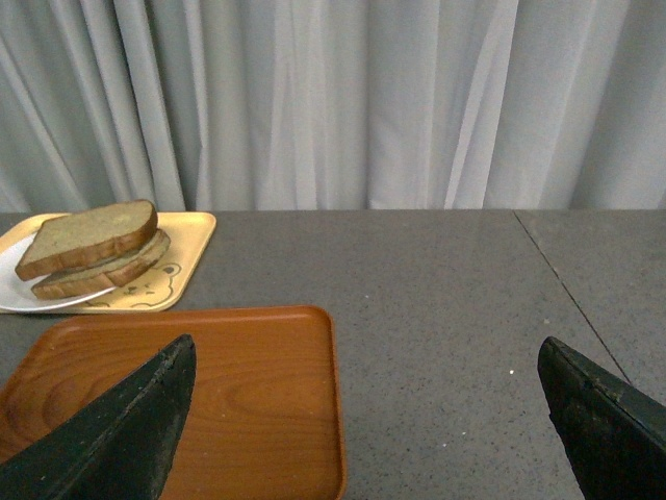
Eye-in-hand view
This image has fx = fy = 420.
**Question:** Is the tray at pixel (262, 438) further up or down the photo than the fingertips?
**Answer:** down

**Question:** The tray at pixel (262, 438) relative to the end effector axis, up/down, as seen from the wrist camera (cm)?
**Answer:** 23.3 centimetres down

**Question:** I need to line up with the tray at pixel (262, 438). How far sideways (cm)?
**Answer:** 6.7 centimetres to the left

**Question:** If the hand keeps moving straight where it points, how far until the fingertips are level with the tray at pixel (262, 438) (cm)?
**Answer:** 14.4 centimetres

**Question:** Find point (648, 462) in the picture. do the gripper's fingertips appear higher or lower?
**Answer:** higher

